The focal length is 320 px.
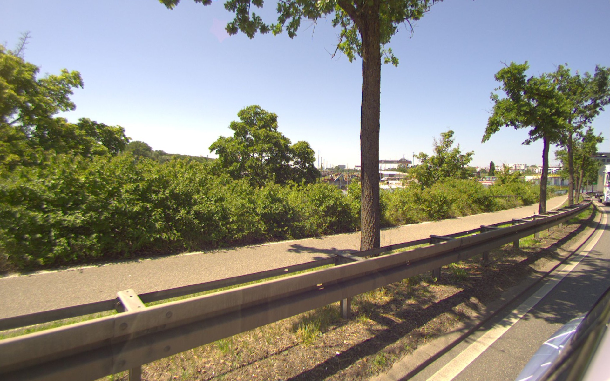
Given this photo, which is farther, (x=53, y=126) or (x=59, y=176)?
(x=53, y=126)

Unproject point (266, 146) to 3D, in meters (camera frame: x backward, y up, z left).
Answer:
(-12.94, 1.58, 1.43)

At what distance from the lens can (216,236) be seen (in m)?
6.06

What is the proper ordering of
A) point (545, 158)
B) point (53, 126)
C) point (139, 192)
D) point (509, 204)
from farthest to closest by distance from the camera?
1. point (509, 204)
2. point (545, 158)
3. point (53, 126)
4. point (139, 192)

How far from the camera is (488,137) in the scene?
12.4 metres

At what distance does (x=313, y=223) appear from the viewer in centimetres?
755

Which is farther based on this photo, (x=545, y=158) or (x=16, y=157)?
(x=545, y=158)

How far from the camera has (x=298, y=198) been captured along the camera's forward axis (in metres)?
8.53

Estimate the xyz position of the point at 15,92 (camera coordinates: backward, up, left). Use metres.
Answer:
(-5.76, 1.66, 5.21)

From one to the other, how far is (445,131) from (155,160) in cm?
1988

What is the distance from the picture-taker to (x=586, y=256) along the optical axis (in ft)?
22.6

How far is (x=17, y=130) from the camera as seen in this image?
7783 millimetres

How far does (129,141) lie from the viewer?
839cm

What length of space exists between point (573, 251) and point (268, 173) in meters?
10.2

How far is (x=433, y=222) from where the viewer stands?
36.7ft

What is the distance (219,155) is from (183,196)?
7.38 meters

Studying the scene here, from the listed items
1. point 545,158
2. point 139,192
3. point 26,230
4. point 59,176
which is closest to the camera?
point 26,230

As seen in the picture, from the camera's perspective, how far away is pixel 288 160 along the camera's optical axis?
15.6 meters

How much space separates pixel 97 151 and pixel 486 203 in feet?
57.2

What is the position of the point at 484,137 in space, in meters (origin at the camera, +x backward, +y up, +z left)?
(-12.40, 1.88, -7.22)

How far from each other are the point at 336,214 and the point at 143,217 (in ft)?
16.6

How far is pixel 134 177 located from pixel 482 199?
1717cm

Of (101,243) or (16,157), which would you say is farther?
(16,157)
